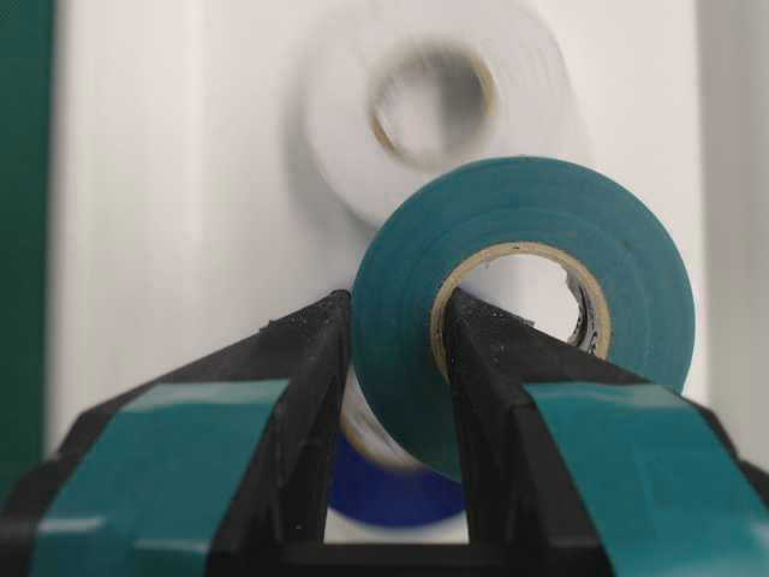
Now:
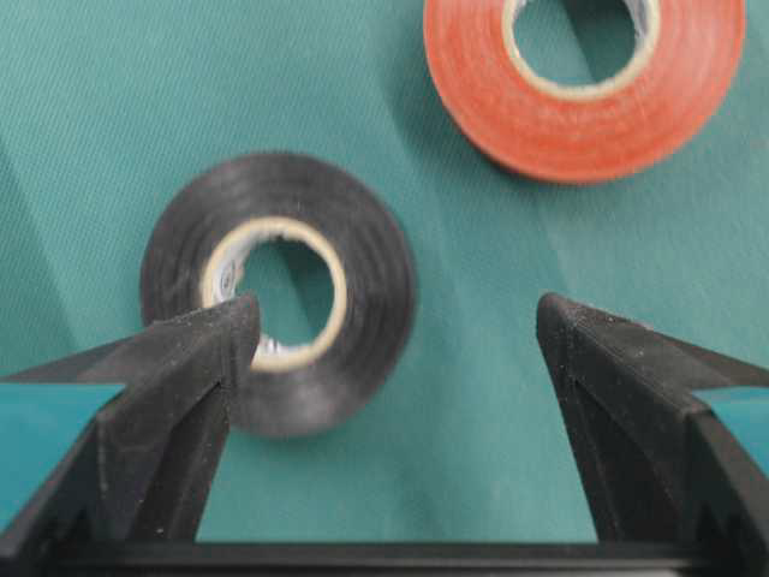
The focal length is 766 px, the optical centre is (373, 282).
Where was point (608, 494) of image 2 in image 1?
on the gripper
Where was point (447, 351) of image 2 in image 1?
out of view
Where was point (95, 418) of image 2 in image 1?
on the gripper
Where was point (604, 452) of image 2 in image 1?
on the gripper
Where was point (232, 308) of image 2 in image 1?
on the gripper
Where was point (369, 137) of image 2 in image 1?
out of view
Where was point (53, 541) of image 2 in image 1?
on the gripper
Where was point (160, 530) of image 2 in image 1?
on the gripper
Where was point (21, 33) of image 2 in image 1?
out of view
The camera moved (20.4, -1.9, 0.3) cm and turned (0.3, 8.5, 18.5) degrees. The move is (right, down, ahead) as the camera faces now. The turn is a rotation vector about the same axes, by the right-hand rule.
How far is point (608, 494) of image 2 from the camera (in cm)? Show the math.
Match in image 1: it moves with the camera, so can't triangulate
Depth by eye ≈ 12.6 cm
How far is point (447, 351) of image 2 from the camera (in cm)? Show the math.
Match in image 1: out of view, so can't triangulate
Depth by eye ≈ 20.4 cm
